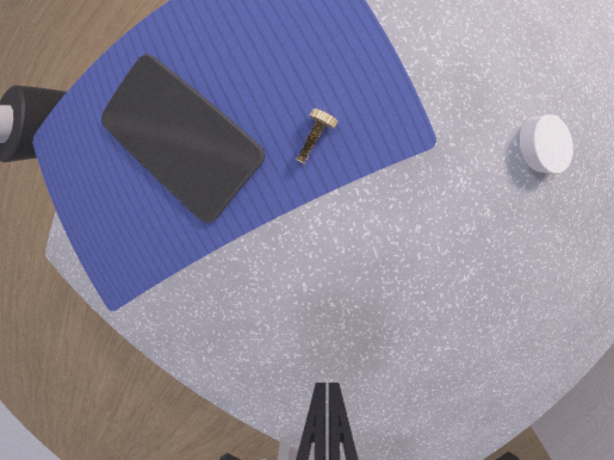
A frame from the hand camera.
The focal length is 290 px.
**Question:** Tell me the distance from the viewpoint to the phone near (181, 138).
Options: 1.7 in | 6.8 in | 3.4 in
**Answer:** 6.8 in

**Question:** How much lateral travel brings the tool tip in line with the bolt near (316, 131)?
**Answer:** Left 0.3 in.

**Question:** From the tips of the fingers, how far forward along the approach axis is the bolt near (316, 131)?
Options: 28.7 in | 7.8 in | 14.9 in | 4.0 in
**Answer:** 4.0 in

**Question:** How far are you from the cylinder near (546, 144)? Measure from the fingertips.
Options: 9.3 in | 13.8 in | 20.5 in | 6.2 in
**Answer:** 9.3 in

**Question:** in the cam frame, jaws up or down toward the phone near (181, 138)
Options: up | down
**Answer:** up

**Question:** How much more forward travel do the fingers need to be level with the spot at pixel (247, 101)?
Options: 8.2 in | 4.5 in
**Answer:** 4.5 in

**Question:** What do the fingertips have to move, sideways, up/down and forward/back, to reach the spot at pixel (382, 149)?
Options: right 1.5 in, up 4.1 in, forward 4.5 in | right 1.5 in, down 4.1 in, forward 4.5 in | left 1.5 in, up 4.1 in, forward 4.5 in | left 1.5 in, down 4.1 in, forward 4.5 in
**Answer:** right 1.5 in, up 4.1 in, forward 4.5 in

